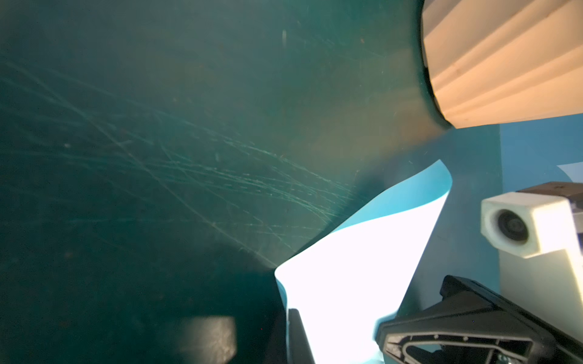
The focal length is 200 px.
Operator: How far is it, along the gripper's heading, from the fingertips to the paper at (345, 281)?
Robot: 0.022 m
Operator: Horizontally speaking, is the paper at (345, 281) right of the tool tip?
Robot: yes
